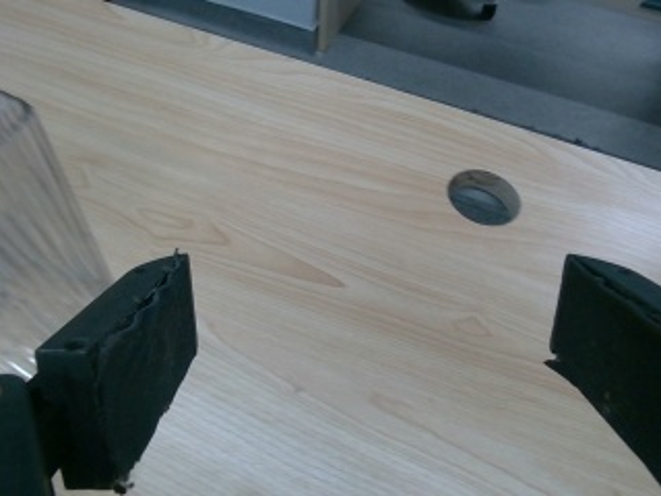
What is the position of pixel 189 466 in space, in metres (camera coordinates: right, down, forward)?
(-0.061, 0.095, 0.195)

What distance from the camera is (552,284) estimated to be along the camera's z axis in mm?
264

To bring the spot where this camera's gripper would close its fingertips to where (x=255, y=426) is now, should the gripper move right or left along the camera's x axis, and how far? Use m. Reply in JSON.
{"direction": "left", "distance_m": 0.045}

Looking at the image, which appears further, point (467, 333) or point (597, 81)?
point (597, 81)

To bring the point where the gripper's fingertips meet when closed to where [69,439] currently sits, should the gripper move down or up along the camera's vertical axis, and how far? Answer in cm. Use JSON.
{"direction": "down", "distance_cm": 2.1}

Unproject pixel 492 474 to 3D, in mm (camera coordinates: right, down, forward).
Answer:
(74, 103, 202)

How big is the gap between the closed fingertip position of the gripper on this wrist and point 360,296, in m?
0.139

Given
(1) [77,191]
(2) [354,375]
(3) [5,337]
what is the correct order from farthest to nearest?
1. (1) [77,191]
2. (2) [354,375]
3. (3) [5,337]

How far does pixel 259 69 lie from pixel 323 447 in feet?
0.947

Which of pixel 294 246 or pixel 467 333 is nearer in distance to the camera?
pixel 467 333

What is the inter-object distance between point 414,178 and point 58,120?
249 mm

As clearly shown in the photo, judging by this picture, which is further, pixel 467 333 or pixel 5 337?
pixel 467 333

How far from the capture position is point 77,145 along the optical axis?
0.985 ft

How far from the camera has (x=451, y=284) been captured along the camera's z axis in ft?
0.849

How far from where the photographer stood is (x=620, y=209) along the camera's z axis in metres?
0.303

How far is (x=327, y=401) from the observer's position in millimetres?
215

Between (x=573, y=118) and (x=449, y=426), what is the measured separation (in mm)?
1344

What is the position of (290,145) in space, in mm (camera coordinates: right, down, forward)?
(-28, -71, 314)

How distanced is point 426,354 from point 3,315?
189 millimetres

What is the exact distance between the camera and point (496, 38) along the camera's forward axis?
1.509 meters

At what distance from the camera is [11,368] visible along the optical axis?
190mm

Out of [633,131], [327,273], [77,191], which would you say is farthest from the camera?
[633,131]

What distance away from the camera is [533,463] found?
0.206 metres

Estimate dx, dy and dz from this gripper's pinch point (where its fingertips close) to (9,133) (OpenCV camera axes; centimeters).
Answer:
(-11.2, -4.3, 3.0)

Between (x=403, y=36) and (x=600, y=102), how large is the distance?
0.646 m

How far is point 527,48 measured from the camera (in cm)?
149.0

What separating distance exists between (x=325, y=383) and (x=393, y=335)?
0.146 ft
